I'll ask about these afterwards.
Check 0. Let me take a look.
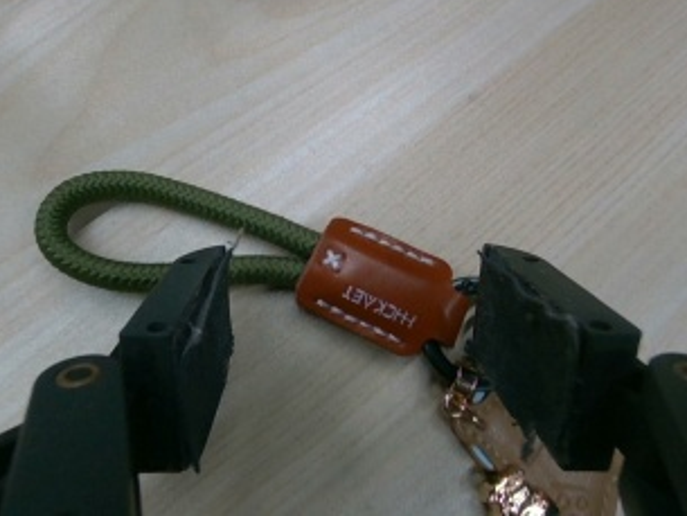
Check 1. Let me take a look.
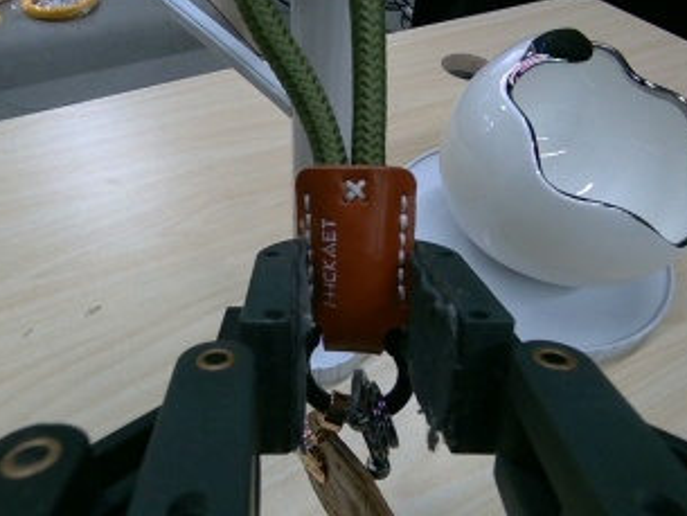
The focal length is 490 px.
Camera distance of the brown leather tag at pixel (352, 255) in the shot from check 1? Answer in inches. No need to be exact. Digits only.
4

